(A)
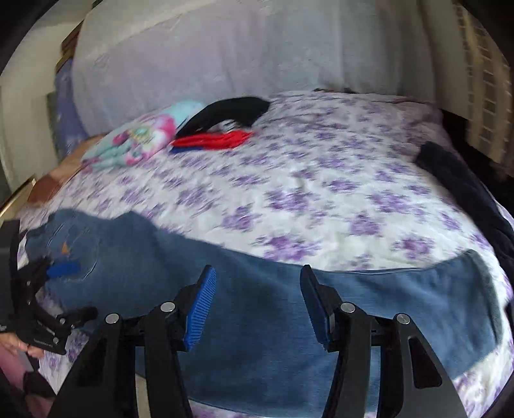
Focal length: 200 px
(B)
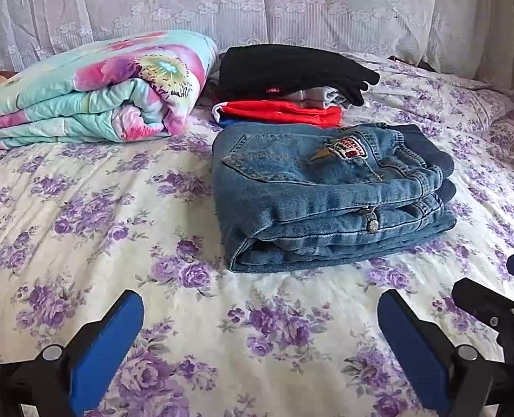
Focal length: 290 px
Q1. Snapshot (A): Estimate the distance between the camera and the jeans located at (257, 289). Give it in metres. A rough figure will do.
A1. 0.15 m

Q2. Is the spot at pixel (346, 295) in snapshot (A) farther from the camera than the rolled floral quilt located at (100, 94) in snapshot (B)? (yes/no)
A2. No

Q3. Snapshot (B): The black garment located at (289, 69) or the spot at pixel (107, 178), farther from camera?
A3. The black garment located at (289, 69)

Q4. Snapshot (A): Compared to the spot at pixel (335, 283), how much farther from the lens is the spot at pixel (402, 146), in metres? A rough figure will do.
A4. 0.28 m

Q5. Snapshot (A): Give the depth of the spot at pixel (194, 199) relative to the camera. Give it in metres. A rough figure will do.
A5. 0.31 m

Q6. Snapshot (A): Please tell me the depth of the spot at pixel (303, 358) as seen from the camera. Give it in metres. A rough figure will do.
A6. 0.10 m

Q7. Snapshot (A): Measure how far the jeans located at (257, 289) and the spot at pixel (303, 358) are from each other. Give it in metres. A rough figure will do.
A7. 0.06 m

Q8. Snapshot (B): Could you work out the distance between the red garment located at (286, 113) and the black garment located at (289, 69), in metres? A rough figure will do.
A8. 0.09 m

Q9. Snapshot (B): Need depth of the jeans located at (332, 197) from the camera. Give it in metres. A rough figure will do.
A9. 0.19 m

